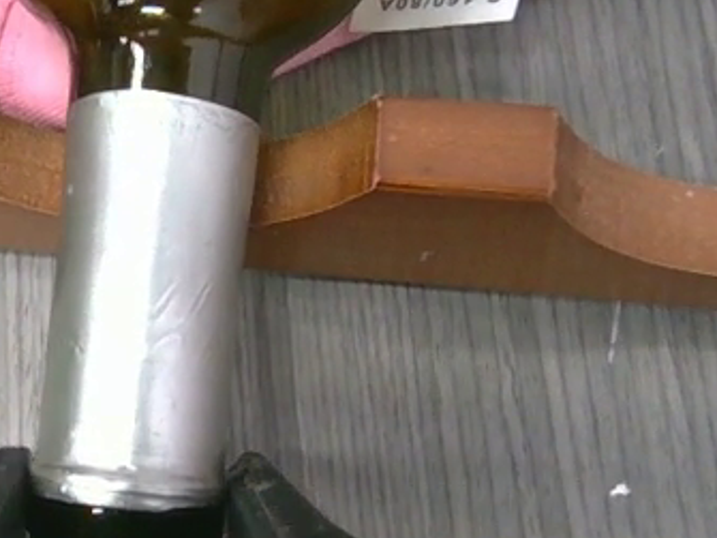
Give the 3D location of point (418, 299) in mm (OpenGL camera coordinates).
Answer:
(10, -6, -180)

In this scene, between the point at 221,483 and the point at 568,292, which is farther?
the point at 568,292

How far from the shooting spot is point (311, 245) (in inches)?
6.26

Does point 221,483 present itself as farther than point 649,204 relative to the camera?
No

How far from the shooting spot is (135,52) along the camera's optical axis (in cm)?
13.1

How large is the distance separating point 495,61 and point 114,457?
115 millimetres

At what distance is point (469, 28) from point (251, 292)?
0.226ft

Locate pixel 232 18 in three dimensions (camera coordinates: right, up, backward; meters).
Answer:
(-0.018, 0.035, -0.134)

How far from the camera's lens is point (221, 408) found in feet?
0.439

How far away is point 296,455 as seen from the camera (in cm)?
16.8

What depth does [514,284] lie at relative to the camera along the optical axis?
0.173 metres

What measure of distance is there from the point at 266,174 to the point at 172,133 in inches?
0.92

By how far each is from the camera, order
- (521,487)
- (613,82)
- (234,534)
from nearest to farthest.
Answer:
(234,534), (521,487), (613,82)

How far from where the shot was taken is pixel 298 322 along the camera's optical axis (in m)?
0.176

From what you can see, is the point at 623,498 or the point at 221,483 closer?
the point at 221,483

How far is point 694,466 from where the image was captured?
176mm

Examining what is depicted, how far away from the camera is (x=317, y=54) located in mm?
190

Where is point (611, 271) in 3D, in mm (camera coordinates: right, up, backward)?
(40, -1, -164)

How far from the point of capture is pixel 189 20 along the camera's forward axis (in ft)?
0.430

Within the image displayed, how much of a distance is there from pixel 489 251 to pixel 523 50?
0.056 m

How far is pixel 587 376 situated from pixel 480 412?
20mm

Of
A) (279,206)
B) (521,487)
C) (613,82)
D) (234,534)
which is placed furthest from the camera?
(613,82)
